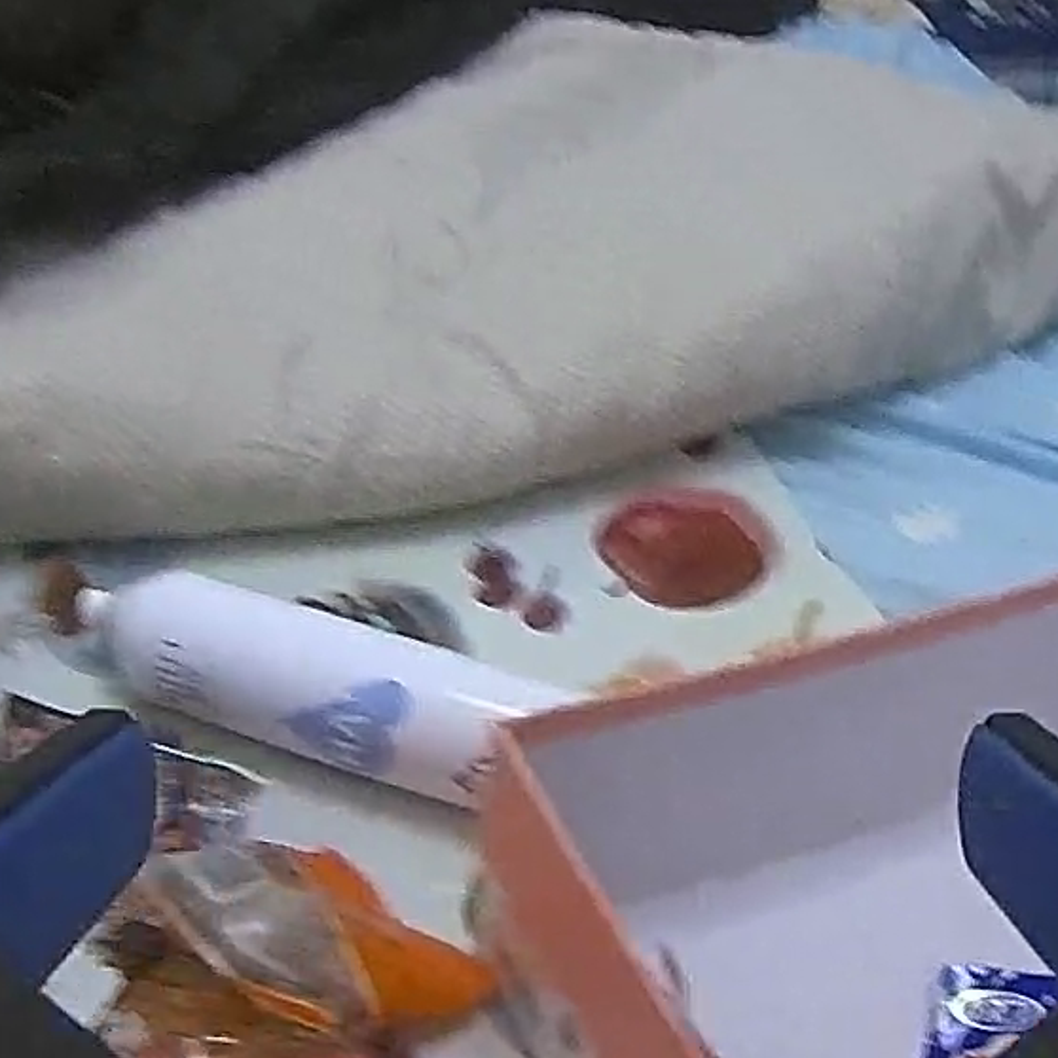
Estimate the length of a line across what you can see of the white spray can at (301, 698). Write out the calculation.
True span ≈ 5.6 cm
Edge pixels: (285, 748), (330, 614)
Apparent span = sqrt((330 - 285)^2 + (748 - 614)^2) = 141 px
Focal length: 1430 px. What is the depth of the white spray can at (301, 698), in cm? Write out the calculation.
Distance = focal length * true span / apparent span = 1430 * 5.6 / 141 = 56.8 cm
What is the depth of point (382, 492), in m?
0.674
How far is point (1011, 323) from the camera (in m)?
0.914
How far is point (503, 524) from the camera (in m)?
0.712
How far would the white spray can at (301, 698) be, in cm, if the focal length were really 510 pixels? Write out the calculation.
Distance = focal length * true span / apparent span = 510 * 5.6 / 141 = 20.3 cm
